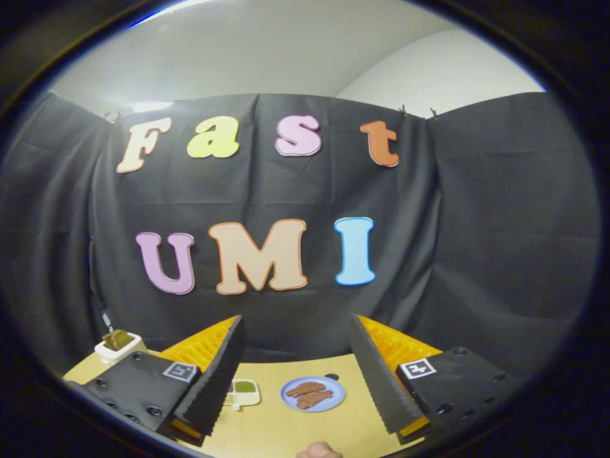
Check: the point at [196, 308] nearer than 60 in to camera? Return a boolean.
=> true
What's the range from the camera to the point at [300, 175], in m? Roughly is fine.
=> 0.81
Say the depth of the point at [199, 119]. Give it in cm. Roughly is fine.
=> 78
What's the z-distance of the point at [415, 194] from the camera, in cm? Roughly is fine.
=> 84
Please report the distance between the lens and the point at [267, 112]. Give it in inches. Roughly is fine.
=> 32
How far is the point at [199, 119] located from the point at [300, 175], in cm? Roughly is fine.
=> 61
